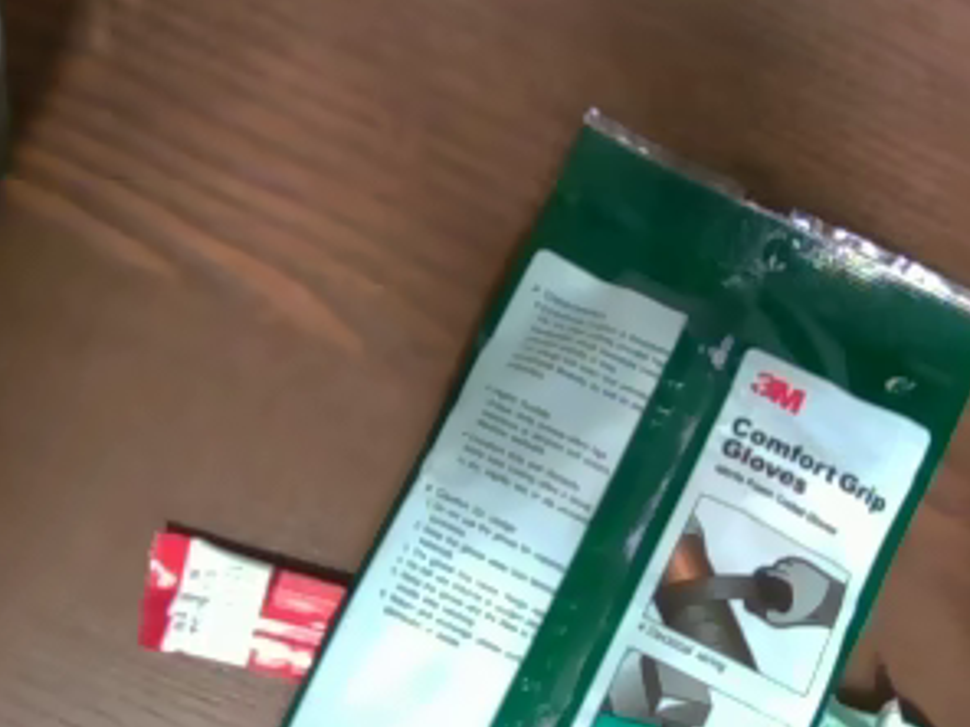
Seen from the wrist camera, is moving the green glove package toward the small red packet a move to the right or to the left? left
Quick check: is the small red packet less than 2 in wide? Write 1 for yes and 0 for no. 1
